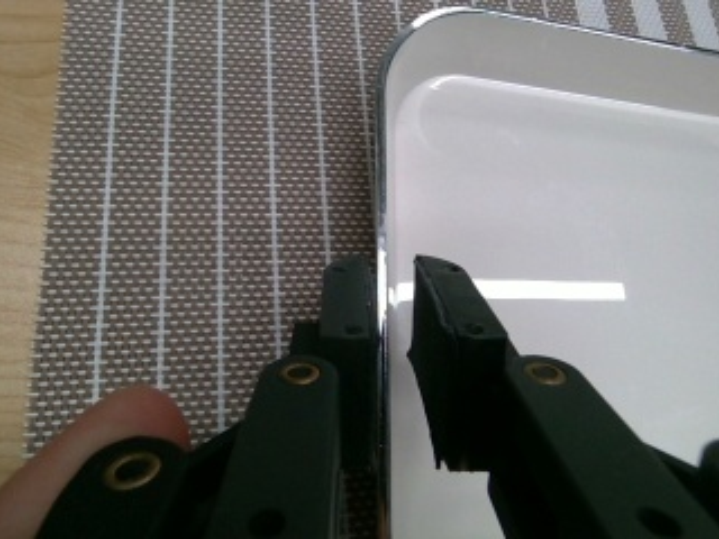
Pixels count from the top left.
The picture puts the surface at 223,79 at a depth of 124 millimeters.
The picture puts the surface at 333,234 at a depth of 120 millimeters.
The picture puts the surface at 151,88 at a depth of 119 millimeters.
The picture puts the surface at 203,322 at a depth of 108 millimeters.
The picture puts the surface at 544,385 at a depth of 65 millimeters.
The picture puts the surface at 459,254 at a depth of 124 millimeters.
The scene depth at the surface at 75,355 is 100 millimeters.
